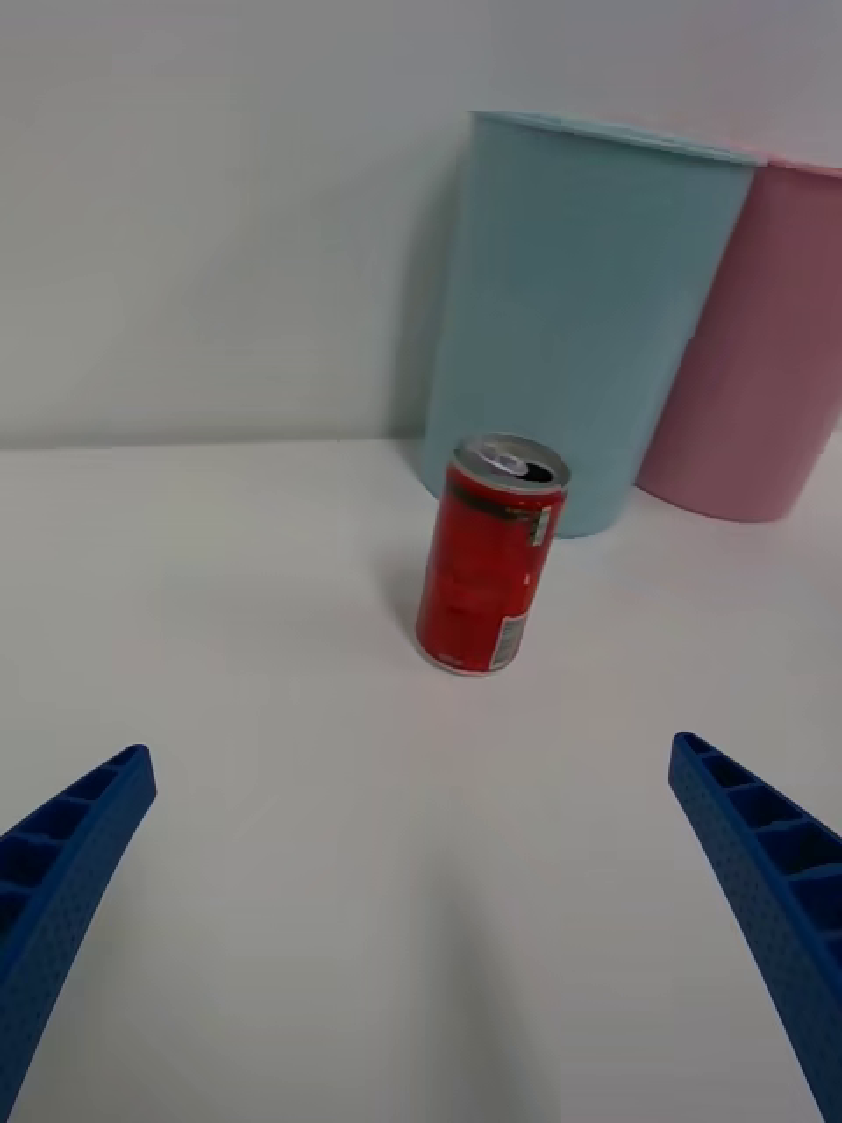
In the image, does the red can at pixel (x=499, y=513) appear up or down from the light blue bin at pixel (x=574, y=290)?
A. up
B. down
B

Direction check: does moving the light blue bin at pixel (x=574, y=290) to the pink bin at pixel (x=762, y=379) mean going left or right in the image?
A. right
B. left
A

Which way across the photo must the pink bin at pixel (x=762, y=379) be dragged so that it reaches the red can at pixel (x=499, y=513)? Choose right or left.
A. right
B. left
B

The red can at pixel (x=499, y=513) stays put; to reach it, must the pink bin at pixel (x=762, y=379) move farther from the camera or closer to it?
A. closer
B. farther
A

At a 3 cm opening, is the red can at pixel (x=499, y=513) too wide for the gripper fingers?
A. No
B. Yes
B

